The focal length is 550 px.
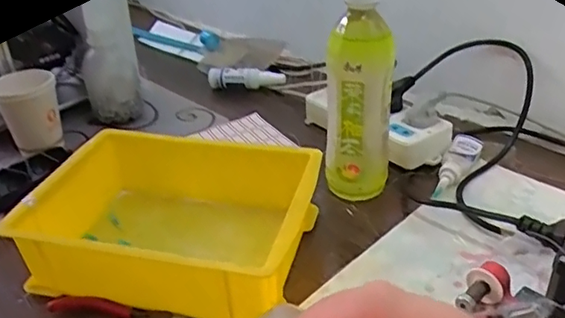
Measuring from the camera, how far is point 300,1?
4.325ft

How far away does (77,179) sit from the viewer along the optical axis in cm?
55.1

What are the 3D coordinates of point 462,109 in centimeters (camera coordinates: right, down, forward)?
(23.7, -6.5, 73.0)

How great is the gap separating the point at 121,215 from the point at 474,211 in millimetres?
396

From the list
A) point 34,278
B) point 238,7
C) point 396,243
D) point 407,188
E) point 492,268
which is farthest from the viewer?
point 238,7

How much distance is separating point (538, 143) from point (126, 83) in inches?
21.12

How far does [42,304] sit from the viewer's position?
19.52 inches

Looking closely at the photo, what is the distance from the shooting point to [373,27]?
0.50 m

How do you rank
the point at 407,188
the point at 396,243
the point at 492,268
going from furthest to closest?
the point at 407,188 → the point at 396,243 → the point at 492,268

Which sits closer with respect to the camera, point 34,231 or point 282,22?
point 34,231

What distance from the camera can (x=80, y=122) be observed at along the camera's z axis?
2.589 feet

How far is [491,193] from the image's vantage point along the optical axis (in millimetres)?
585

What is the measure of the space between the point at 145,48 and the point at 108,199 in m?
0.54

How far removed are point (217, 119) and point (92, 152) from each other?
0.23m

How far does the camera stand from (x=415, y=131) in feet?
2.06

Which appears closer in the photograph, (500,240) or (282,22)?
(500,240)

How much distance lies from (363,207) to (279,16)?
82.8 centimetres

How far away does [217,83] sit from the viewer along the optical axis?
2.752ft

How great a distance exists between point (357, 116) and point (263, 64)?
0.38 m

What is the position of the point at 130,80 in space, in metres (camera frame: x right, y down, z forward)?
(-0.208, -0.107, 0.756)

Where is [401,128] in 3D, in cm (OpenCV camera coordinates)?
(13.5, -3.4, 63.0)

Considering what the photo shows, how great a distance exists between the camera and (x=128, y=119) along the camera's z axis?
800 millimetres
